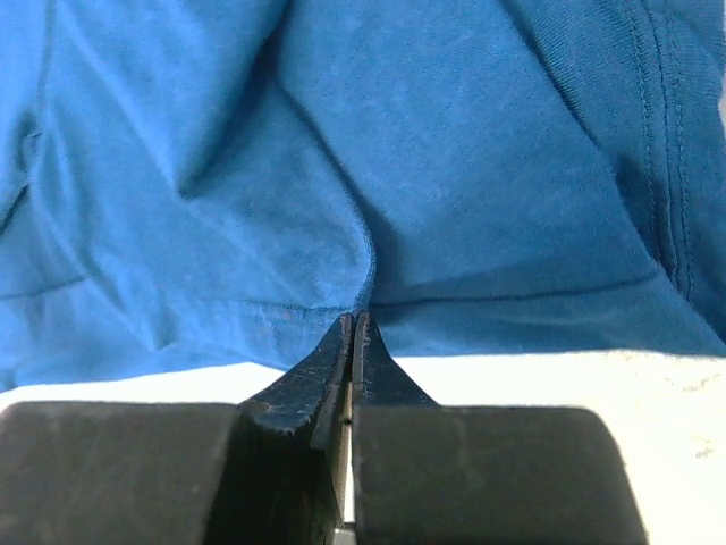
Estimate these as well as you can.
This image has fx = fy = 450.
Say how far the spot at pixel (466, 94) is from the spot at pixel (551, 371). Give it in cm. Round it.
9

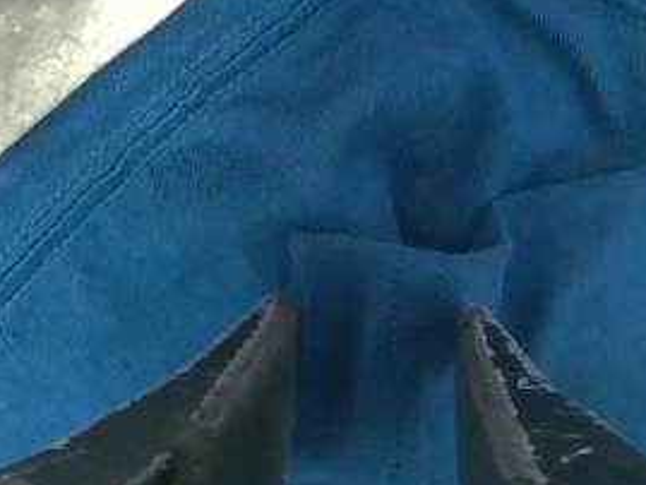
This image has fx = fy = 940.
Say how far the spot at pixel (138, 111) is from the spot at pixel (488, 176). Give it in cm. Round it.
6

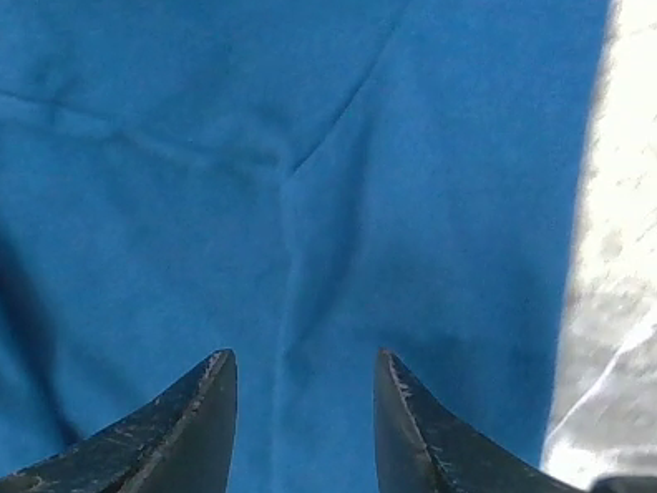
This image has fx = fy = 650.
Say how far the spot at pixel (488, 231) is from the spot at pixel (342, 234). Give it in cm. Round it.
4

